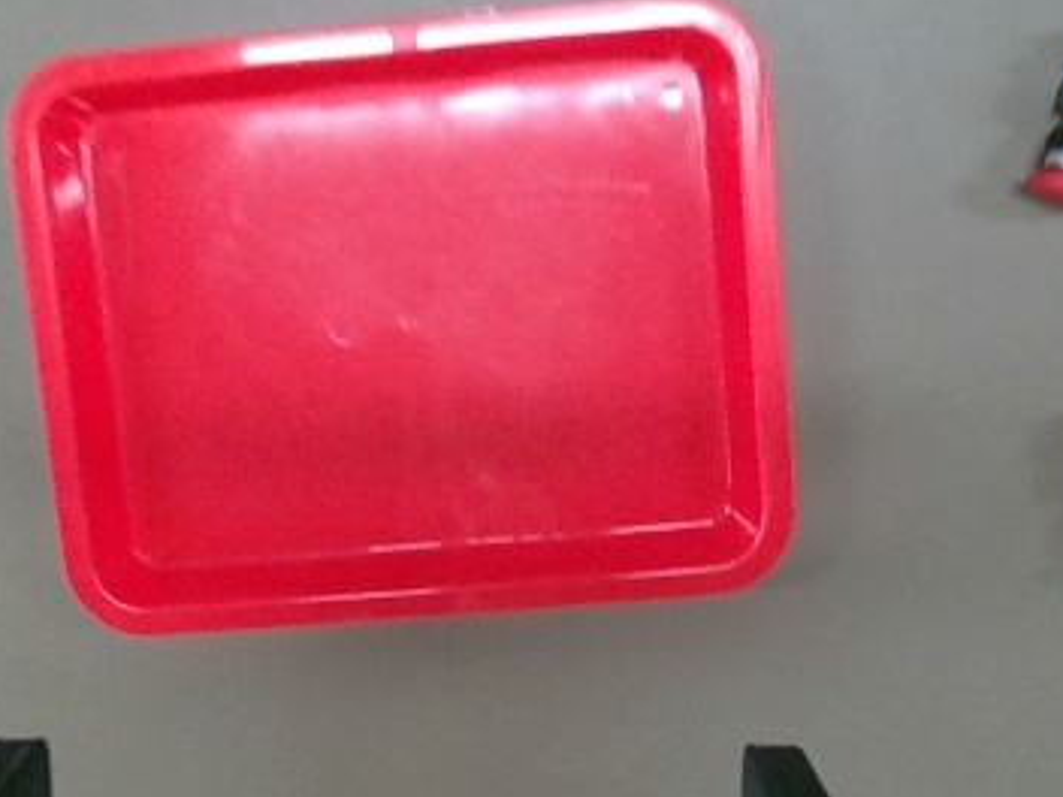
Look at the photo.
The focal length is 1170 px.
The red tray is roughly 33cm across.
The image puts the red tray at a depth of 54cm.
